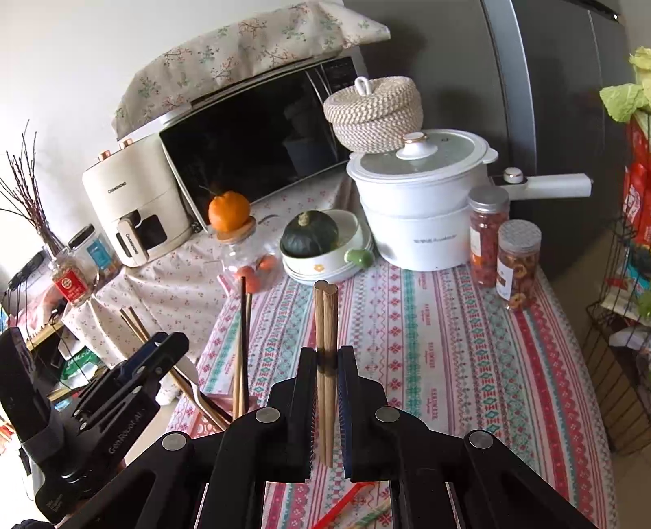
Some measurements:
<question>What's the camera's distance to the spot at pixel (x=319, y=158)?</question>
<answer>657mm.</answer>
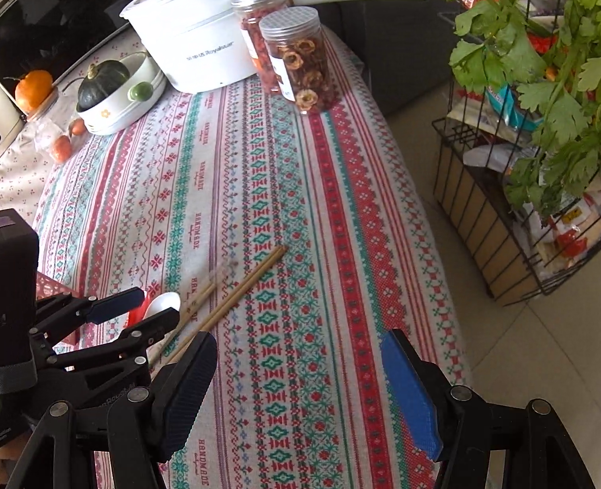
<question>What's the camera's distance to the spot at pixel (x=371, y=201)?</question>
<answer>246mm.</answer>
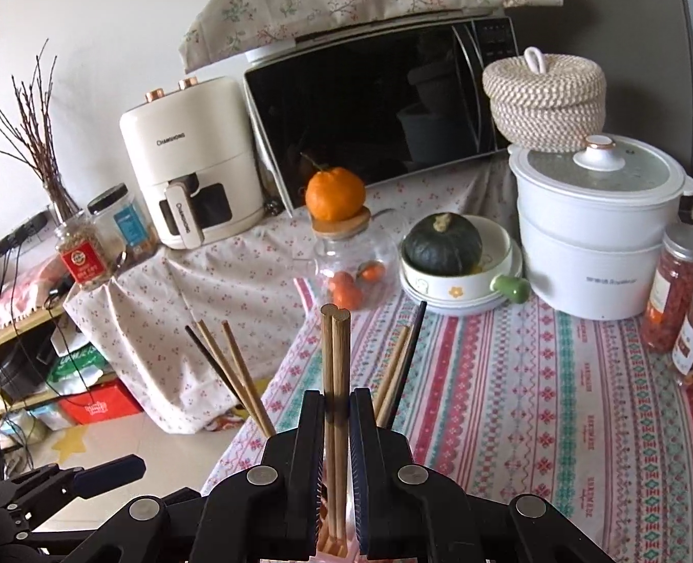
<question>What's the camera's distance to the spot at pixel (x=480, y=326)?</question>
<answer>460mm.</answer>
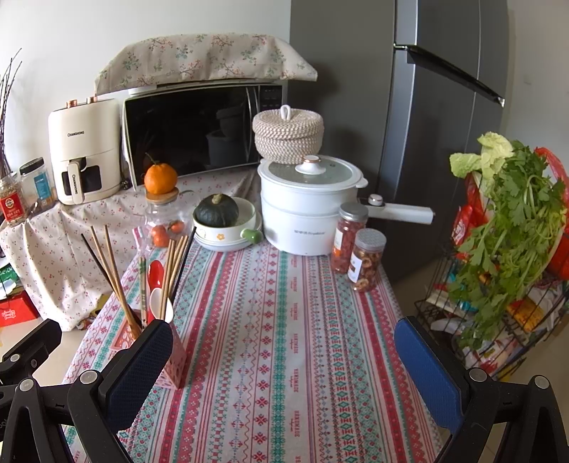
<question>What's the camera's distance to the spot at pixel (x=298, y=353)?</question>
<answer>393mm.</answer>
